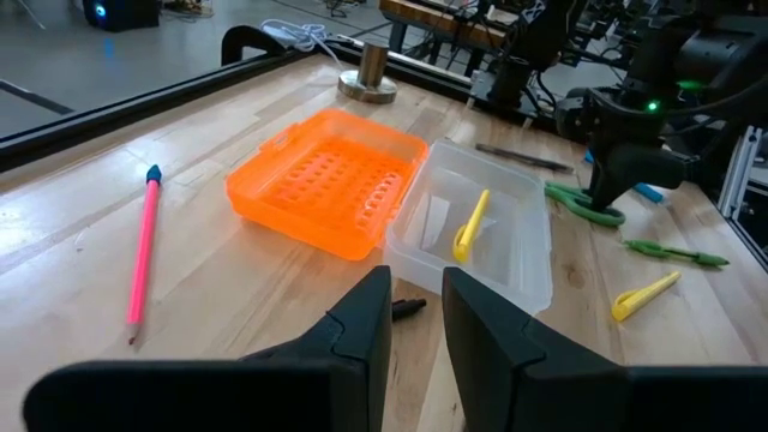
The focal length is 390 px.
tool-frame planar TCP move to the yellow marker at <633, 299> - right: 21.3cm, then down: 13.3cm
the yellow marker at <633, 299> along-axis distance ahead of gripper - 20.9cm
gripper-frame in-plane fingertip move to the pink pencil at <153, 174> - left: 21.1cm, then down: 2.1cm
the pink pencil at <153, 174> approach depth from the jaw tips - 22.6cm
